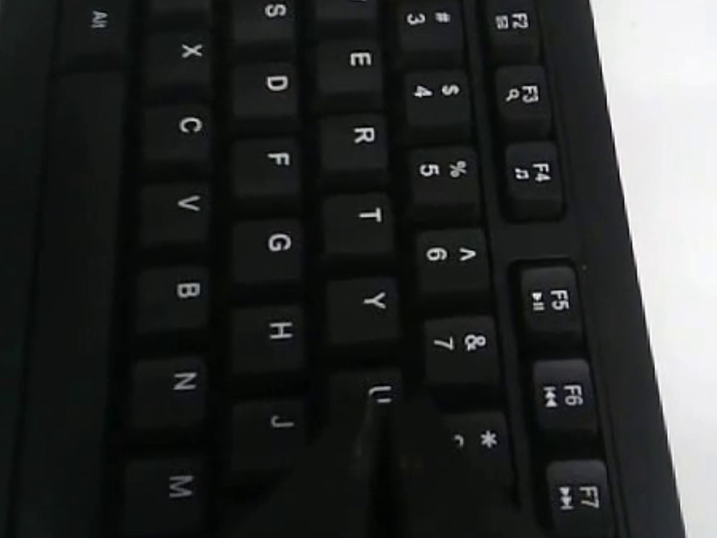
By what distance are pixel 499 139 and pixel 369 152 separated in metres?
0.029

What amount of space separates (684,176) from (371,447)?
0.430 feet

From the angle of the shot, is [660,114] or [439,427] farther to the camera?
[660,114]

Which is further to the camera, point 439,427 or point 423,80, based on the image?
point 423,80

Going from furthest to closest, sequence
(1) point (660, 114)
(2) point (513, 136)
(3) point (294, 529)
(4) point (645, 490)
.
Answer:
(1) point (660, 114) > (2) point (513, 136) > (4) point (645, 490) > (3) point (294, 529)

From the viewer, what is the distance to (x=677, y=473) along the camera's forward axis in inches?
6.59

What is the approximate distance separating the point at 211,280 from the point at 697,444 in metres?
0.110

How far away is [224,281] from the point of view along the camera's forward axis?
6.44 inches

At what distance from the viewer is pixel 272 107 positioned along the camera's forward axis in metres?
0.175

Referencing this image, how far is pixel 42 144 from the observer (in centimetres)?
17.8

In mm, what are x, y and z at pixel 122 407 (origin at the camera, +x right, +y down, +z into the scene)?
(-46, 27, 156)

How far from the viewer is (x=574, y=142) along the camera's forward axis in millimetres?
173

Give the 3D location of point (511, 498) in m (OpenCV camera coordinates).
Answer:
(0.029, 0.043, 0.146)

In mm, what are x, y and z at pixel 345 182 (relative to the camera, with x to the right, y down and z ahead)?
(-3, -19, 170)

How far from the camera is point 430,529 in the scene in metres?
0.077

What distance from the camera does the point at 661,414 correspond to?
6.06 inches

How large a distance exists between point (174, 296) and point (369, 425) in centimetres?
7.3

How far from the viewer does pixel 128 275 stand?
165 millimetres

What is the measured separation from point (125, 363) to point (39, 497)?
1.13 inches

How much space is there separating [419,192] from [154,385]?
0.067 meters

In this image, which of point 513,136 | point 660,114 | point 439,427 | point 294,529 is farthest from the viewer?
point 660,114

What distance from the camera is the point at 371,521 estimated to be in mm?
90

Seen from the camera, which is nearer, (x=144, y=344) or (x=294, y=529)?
(x=294, y=529)
